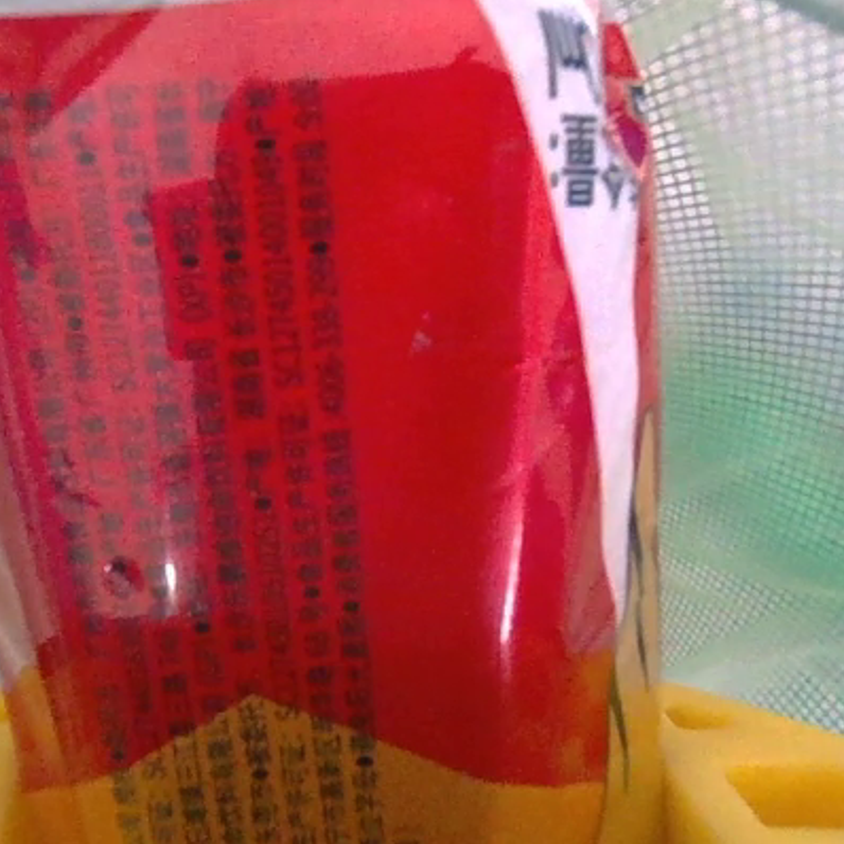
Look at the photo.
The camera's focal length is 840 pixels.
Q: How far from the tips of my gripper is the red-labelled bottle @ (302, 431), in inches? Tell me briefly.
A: Straight-line range from the fingertips to the red-labelled bottle @ (302, 431): 2.0 inches.
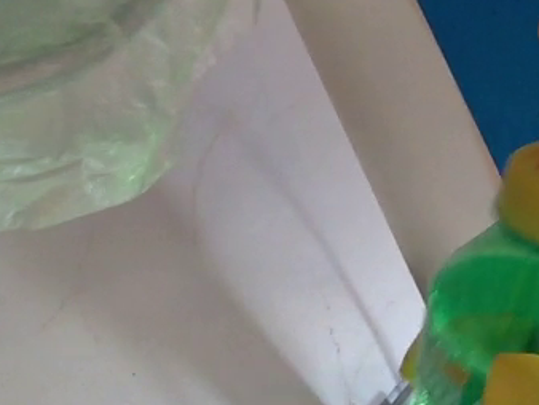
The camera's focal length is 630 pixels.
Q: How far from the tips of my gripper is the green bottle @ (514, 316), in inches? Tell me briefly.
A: Straight-line range from the fingertips to the green bottle @ (514, 316): 5.0 inches.
